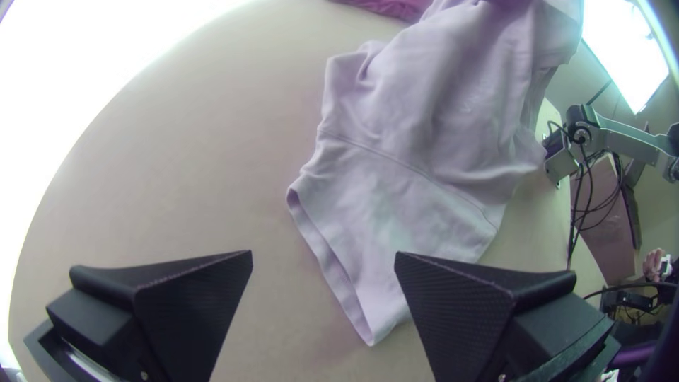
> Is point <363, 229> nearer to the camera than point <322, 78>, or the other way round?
Looks like point <363, 229>.
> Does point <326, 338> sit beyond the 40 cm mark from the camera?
No
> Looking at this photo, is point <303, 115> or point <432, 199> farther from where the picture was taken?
Probably point <303, 115>.
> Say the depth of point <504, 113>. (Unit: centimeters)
Point <504, 113> sits about 20 cm away.
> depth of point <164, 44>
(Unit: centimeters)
The camera is 30 cm from point <164, 44>.
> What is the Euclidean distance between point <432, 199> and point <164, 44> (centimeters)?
They're about 47 cm apart.
